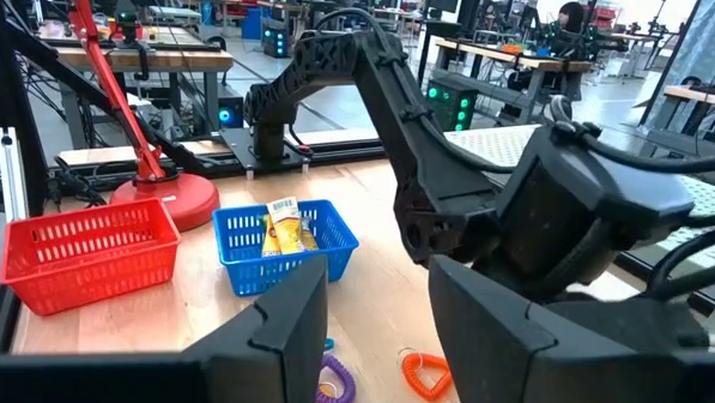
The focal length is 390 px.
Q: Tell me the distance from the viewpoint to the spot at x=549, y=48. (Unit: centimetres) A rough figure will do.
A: Maybe 339 centimetres.
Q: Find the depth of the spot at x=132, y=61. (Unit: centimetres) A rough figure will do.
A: The depth is 155 centimetres.
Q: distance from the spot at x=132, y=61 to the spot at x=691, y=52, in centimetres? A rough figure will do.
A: 399 centimetres
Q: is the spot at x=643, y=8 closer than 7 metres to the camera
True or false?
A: true
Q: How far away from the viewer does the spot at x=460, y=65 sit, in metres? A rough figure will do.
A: It's 4.19 metres away.
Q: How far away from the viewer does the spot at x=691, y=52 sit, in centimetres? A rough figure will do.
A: Estimated at 318 centimetres.
